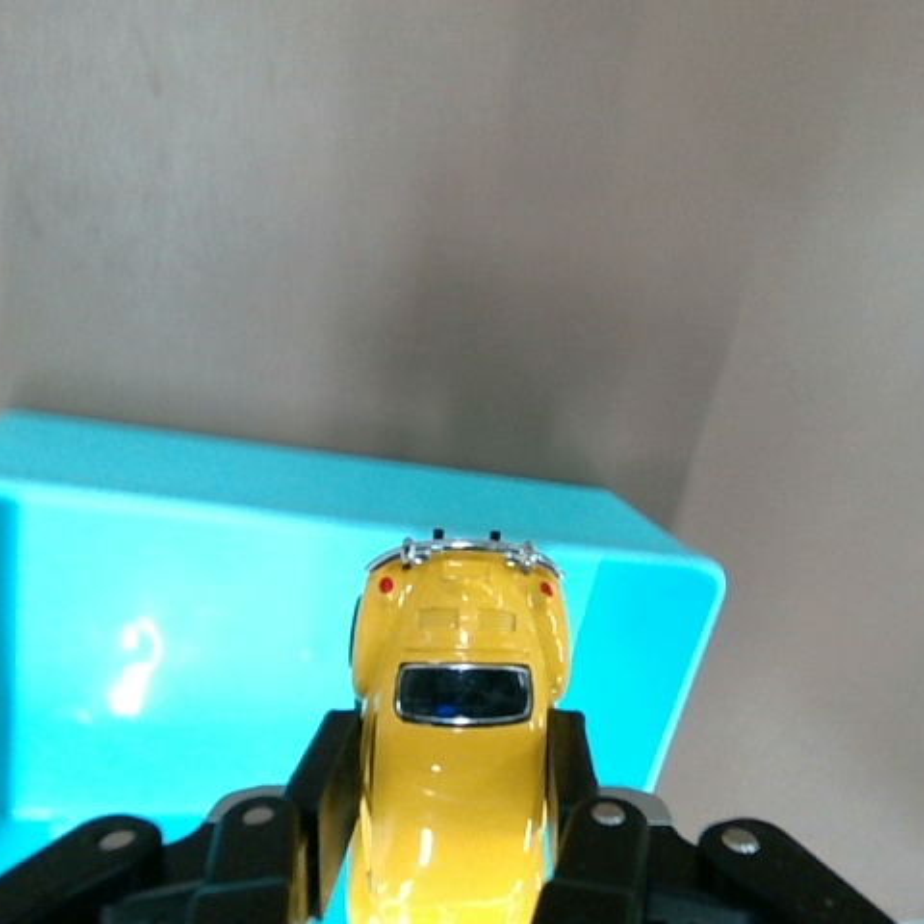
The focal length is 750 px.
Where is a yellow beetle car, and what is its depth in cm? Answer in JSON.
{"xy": [461, 634], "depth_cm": 14.1}
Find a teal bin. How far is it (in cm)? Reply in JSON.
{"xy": [114, 601], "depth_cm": 35.5}
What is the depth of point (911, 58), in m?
0.358
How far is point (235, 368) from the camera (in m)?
0.330
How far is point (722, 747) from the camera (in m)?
0.492
